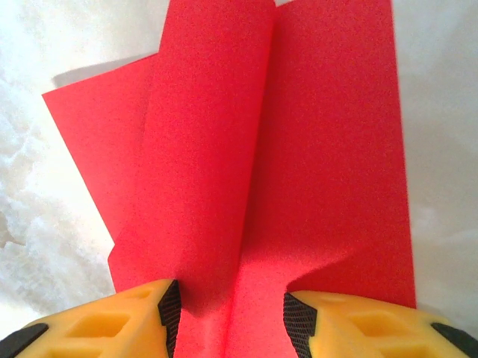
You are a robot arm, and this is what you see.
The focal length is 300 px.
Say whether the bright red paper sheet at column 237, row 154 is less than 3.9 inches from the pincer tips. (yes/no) yes
